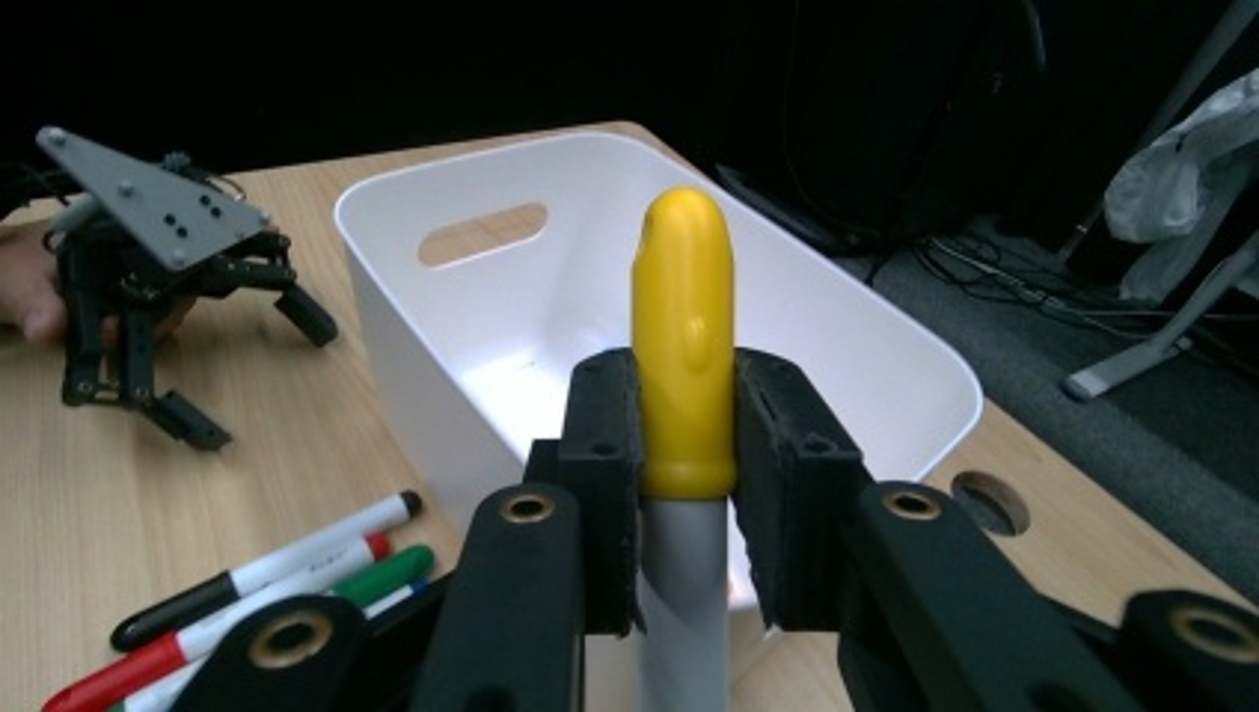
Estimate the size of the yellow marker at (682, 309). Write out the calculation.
Physical span ≈ 5.1 cm
Opposite edges: (681, 188), (685, 496)
Span in the image = √((685 − 681)² + (496 − 188)²) = 308 px
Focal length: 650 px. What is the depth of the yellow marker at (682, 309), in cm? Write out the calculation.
Depth = focal length × physical span ÷ span in the image = 650 × 5.1 ÷ 308 = 10.8 cm
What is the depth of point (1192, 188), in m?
1.208
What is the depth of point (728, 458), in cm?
9.7
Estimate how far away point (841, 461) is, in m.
0.072
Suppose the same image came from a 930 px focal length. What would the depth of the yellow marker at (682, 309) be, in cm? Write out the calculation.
Depth = focal length × physical span ÷ span in the image = 930 × 5.1 ÷ 308 = 15.4 cm
